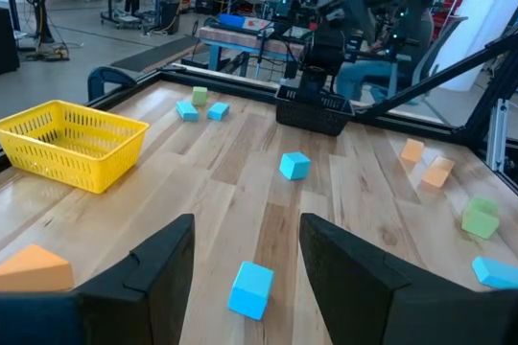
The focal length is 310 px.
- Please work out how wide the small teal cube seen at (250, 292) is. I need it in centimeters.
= 3.0
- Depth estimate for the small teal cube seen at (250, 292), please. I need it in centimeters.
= 24.9
